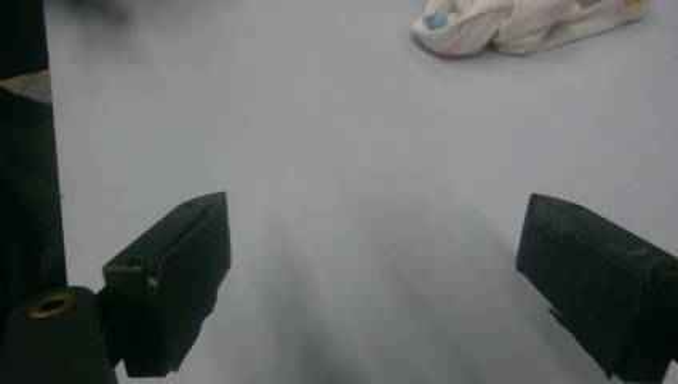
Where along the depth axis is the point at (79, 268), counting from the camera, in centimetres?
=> Around 14.7 cm.
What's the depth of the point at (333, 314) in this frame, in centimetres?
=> Roughly 12.9 cm from the viewpoint.
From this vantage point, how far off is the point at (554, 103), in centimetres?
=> Around 19.3 cm.
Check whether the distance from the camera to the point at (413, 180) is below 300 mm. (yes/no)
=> yes
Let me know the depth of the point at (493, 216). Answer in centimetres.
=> Roughly 15.0 cm.
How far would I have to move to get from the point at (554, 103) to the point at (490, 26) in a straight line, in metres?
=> Best guess: 0.059 m.
